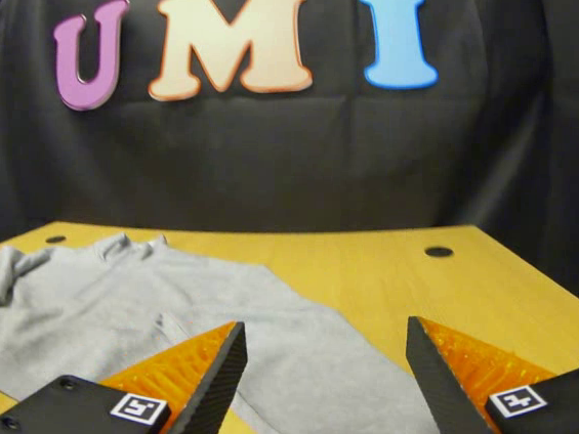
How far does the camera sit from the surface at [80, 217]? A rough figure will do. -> About 808 mm.
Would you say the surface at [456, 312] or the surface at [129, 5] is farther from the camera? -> The surface at [129, 5].
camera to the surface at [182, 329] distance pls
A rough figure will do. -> About 366 mm.
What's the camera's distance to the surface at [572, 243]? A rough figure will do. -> About 598 mm.
